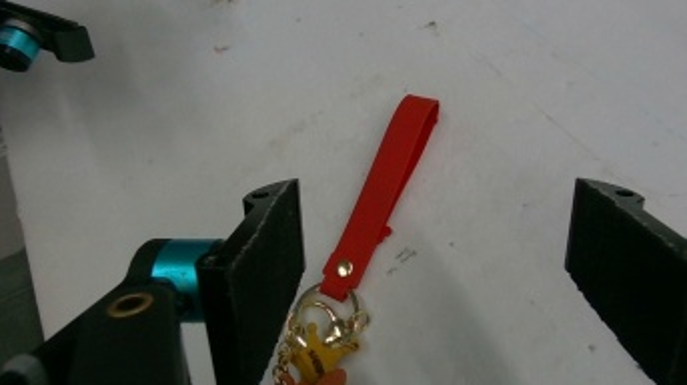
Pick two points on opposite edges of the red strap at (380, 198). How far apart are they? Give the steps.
Physical size: about 10.3 cm
Edges: (336, 297), (425, 99)
Apparent size = sqrt((425 - 336)^2 + (297 - 99)^2) = 217 px
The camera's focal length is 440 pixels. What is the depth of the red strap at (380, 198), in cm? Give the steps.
Distance from the camera = focal length * physical size / apparent size = 440 * 10.3 / 217 = 20.9 cm
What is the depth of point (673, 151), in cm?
19.9
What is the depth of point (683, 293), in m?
0.068
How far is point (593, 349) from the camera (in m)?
0.165
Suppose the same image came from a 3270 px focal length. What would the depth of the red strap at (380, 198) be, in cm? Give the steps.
Distance from the camera = focal length * physical size / apparent size = 3270 * 10.3 / 217 = 155.2 cm
